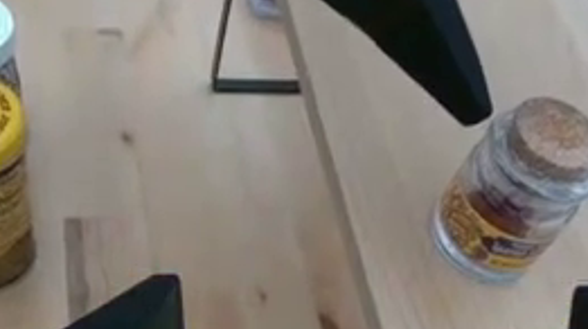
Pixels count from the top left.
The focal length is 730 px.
Q1. Perspective aside, which is smaller, the cork stopper or the small jar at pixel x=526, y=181?
A1. the cork stopper

Q2. For moving the cork stopper to the small jar, state the direction in the image: up or down.
A2. down

Q3. which way must the small jar travel sideways to end up centred in the photo?
A3. left

Q4. Picture the camera frozen in place: which way must the cork stopper move to reach the horizontal centre of the image?
A4. left

